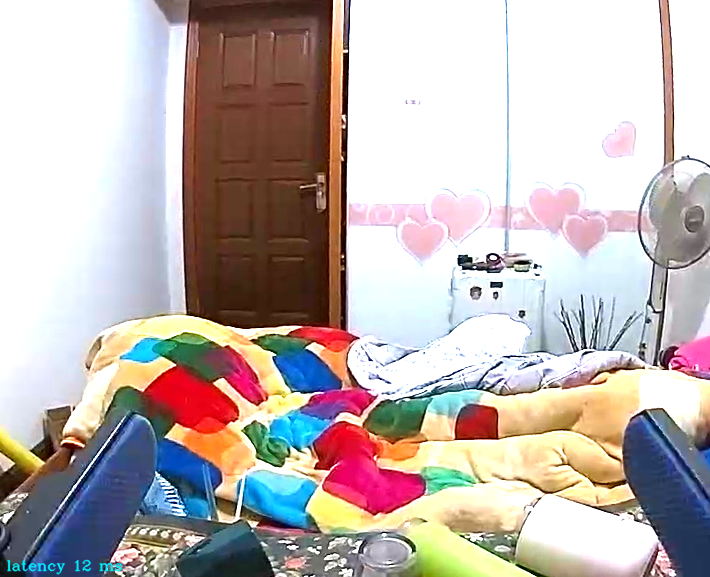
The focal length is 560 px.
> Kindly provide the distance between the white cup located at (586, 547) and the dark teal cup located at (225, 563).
1.1 ft.
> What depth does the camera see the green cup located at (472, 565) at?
1.5 ft.
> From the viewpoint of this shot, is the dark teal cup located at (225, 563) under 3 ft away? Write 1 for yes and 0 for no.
1
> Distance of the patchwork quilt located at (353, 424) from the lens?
3.2 ft.
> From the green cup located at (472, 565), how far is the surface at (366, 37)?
7.3 ft.
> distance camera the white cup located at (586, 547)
1.5 ft.
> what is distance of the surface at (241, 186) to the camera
9.8 ft.
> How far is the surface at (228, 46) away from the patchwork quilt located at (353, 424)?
8.3 ft.
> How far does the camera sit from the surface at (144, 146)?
8.7 ft.
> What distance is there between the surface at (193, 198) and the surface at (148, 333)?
6.5 ft.
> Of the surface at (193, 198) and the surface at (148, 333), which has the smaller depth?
The surface at (148, 333).
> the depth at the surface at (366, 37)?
7.4 ft.
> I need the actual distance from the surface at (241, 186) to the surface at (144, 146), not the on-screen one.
1.9 ft.
